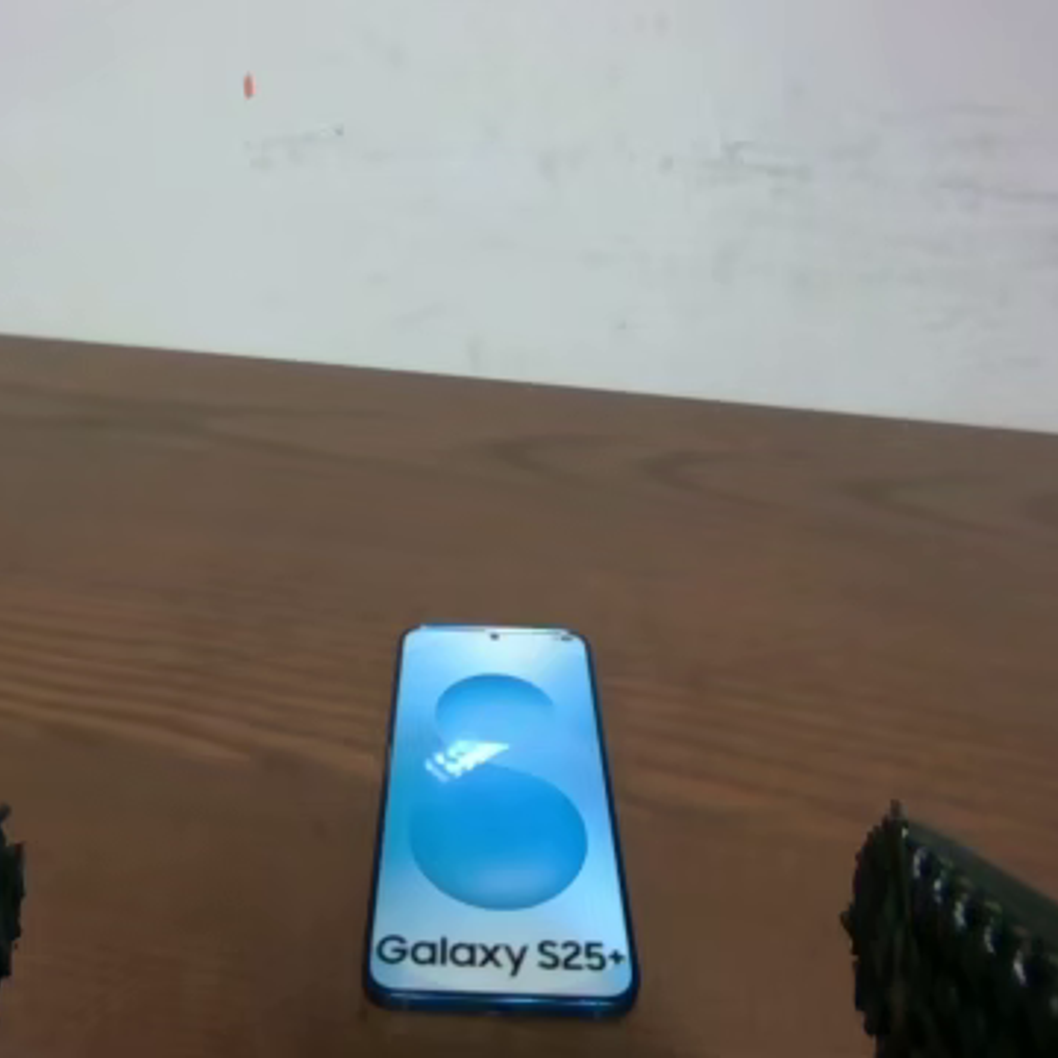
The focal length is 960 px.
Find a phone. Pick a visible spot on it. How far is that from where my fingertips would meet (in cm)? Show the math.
Where the fingertips would meet: at (434, 867), depth ≈ 9.5 cm
Phone: at (501, 927), depth ≈ 27.0 cm
Ahead = object depth − fingertip depth = 27.0 − 9.5 = 17.5 cm
Right of the fingertips ≈ 1.7 cm
Down from the fingertips ≈ 7.9 cm
Total distance = √(ahead² + right² + down²) = √(17.5² + 1.7² + 7.9²) = 19.3 cm
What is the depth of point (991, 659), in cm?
39.0
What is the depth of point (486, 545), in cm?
44.8
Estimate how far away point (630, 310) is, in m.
0.585
